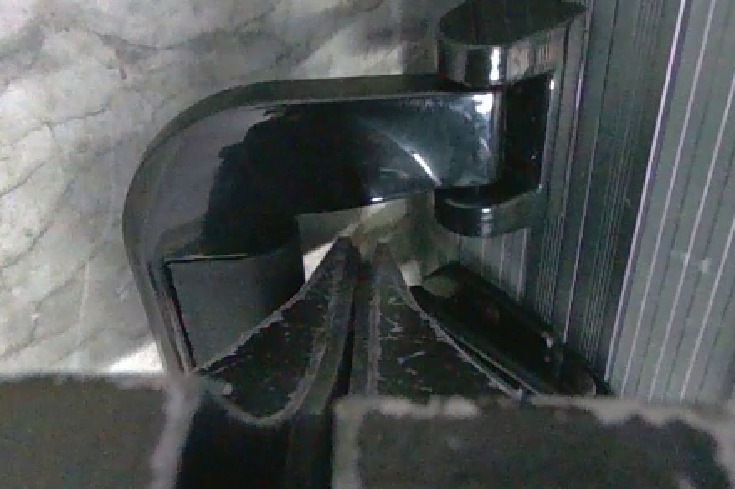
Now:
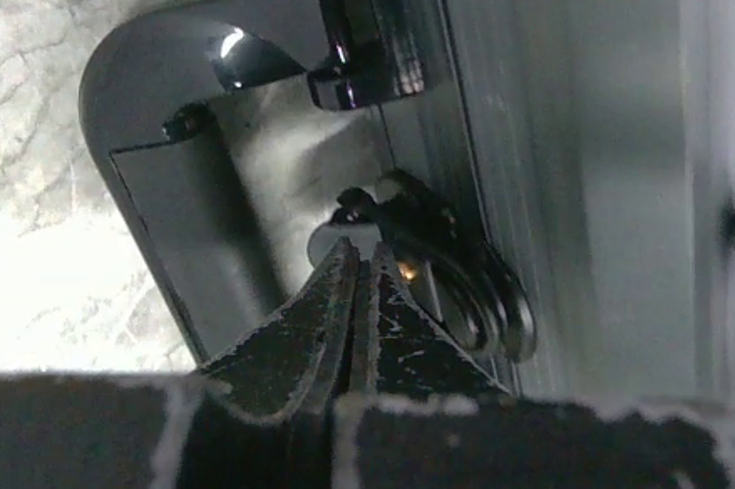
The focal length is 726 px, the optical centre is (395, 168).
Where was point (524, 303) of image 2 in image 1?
hidden
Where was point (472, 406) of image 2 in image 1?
on the gripper
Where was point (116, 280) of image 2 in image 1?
hidden
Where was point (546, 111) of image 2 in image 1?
out of view
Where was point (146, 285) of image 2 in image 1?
hidden
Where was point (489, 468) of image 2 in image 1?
on the gripper
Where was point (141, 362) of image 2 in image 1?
hidden
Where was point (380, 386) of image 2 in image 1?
on the gripper
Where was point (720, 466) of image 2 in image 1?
on the gripper
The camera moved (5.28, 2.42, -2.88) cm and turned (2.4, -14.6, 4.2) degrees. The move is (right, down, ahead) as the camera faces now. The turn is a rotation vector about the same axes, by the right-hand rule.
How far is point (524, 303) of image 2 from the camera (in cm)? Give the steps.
In image 1: hidden, so can't triangulate
Depth ~ 13.9 cm
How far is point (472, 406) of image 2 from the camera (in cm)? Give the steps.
In image 1: it moves with the camera, so can't triangulate
Depth ~ 3.4 cm
